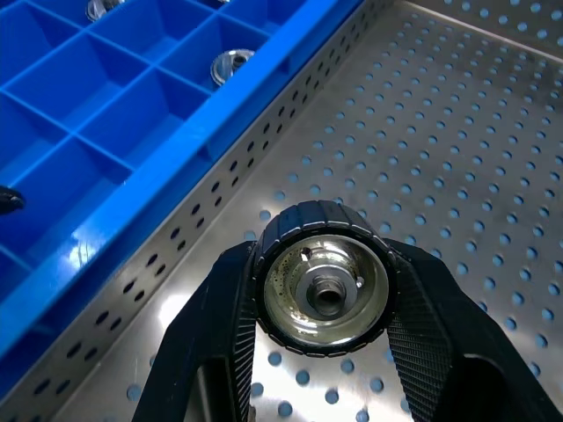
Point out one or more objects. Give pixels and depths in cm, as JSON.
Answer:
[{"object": "metal roller", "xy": [320, 291], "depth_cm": 8.3}]

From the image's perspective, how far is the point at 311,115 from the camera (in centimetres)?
29.1

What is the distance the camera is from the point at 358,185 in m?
0.259

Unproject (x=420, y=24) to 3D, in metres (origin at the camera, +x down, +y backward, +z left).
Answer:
(-0.188, -0.343, -0.145)

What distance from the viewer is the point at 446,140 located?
0.925ft

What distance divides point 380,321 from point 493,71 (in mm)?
337

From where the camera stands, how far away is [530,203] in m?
0.256

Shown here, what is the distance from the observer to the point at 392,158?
273 millimetres

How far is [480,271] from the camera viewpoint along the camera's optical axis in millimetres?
229

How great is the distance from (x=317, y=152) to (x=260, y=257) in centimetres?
20.1

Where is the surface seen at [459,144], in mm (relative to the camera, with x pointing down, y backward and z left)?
(-55, -281, -149)

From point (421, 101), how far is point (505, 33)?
4.78 inches

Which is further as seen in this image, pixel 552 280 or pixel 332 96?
pixel 332 96

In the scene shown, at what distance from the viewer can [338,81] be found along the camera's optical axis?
1.017 ft

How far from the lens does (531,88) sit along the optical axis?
31.7cm

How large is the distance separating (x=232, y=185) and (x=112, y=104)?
0.297 feet

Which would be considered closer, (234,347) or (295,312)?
(234,347)

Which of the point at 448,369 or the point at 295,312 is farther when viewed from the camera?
the point at 295,312
